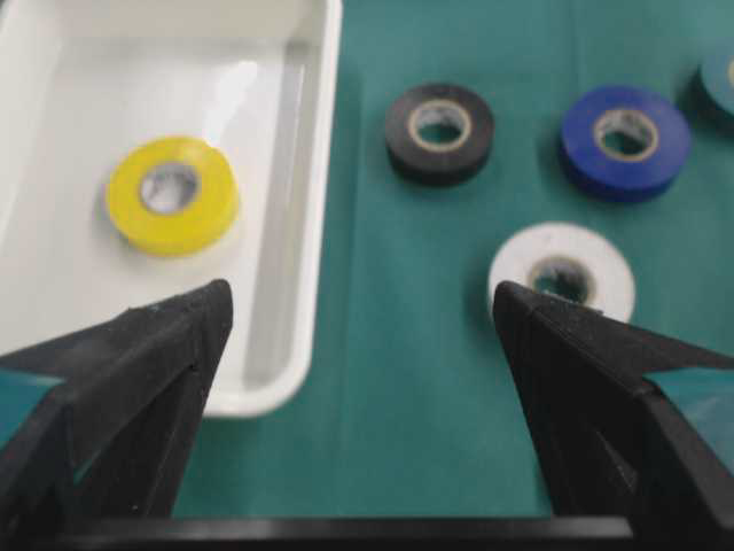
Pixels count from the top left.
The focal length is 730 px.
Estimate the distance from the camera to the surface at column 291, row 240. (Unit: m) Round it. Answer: 0.42m
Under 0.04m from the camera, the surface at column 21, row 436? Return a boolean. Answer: False
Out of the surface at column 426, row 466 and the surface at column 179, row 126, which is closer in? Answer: The surface at column 426, row 466
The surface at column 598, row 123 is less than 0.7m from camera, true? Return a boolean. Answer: True
